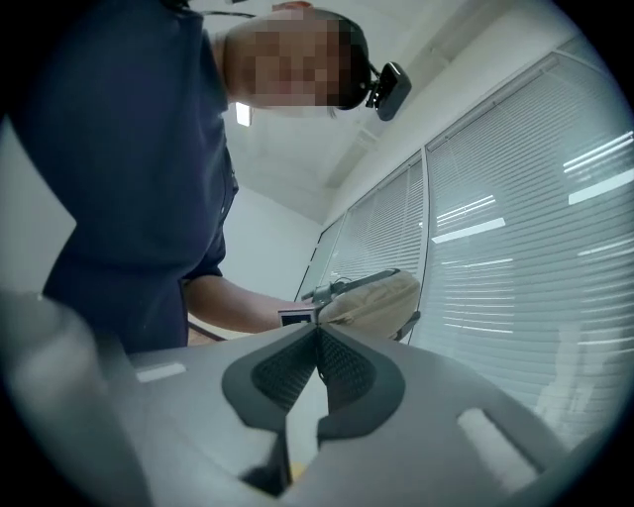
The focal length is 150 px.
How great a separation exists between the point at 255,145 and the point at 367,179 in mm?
2319

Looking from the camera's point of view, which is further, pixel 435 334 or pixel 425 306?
pixel 425 306

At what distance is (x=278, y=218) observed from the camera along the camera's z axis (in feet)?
8.416

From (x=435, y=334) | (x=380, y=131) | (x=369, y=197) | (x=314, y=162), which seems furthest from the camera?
(x=314, y=162)

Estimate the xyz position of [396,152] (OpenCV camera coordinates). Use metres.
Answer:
(0.687, -0.864, 1.093)

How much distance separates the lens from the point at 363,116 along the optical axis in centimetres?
147.4

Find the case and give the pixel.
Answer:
(381, 296)

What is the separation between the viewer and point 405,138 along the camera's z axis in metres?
1.014

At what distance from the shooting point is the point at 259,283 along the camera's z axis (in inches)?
89.41

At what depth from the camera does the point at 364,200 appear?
1446 millimetres

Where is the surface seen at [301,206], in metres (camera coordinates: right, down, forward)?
(-0.317, -0.804, 2.697)

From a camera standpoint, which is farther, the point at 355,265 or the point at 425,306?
the point at 355,265

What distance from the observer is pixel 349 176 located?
2357 millimetres

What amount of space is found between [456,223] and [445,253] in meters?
0.133

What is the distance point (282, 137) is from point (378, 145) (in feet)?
5.220

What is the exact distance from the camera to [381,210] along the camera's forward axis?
3.390 feet

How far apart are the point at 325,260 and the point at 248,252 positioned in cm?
137.9

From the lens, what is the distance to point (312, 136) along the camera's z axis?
2012 millimetres
